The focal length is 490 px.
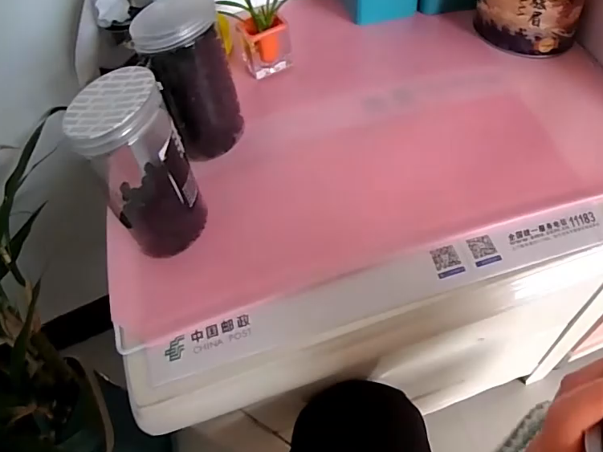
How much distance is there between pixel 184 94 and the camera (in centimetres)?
32.8

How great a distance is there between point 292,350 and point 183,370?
0.070 m

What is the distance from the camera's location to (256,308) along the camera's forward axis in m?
0.300

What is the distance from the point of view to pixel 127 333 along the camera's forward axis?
1.011ft

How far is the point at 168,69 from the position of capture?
0.315m

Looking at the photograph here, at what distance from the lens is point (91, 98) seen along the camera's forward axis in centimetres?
26.2

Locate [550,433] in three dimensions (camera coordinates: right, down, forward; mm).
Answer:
(99, 84, 169)

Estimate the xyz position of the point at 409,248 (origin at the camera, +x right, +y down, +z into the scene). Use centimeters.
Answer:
(6.8, 1.4, 30.5)

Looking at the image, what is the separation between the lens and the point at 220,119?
36.5cm

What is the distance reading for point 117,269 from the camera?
336mm

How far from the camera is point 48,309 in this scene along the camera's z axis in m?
0.788

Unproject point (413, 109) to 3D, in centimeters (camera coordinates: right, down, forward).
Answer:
(8.1, -9.1, 36.7)

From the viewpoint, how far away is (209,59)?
332mm
